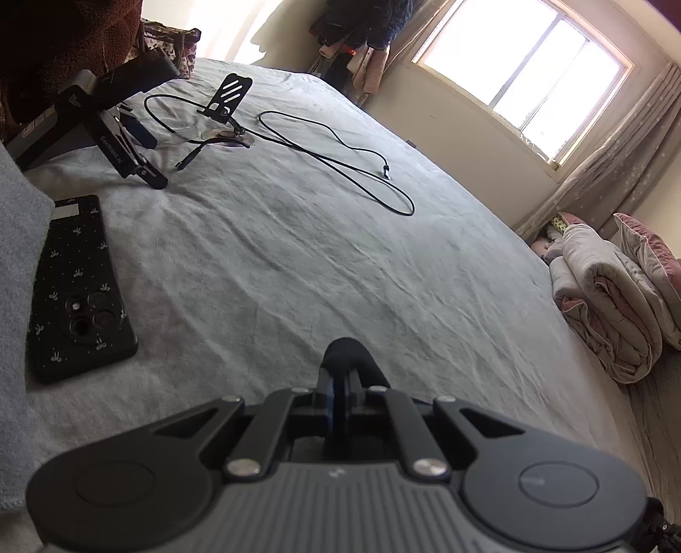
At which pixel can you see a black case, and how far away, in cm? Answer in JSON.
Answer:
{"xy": [81, 289], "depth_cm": 15.6}

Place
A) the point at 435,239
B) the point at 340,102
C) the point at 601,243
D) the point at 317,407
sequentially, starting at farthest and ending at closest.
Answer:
the point at 340,102, the point at 601,243, the point at 435,239, the point at 317,407

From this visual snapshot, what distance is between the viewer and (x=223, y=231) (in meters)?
0.27

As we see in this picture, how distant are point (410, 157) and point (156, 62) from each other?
1.00m

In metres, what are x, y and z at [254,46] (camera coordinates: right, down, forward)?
(-0.505, -1.572, 1.460)

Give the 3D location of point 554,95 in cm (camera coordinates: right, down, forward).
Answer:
(163.5, -152.7, 158.1)

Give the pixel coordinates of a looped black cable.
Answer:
(341, 157)

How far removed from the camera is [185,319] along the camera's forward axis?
0.19 meters

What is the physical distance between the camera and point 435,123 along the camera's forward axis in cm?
199.4

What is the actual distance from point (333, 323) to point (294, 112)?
665 millimetres

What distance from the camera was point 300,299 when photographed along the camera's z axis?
0.27 m

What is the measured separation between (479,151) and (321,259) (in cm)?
219.4

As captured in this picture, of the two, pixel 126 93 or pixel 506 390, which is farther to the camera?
pixel 506 390

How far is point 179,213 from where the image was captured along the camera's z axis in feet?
0.84

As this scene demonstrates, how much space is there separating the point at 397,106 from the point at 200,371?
2445mm

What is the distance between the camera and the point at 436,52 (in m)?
1.78

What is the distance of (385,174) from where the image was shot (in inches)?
26.46

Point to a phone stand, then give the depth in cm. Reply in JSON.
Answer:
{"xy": [227, 96], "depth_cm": 36.6}

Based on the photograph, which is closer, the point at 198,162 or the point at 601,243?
the point at 198,162

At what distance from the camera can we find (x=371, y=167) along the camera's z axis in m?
0.67
